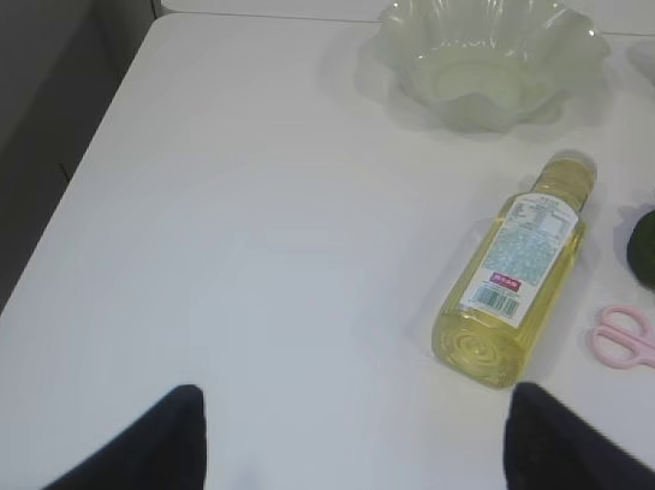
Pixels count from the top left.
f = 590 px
Prompt: Compared with 30 millimetres, is the bottle seen at <494, 312> narrower? (Y/N)
Response: N.

Prompt: Compared with the bottle seen at <494, 312>, is the pink scissors seen at <649, 351> on the right or the left in the picture?
Response: Right.

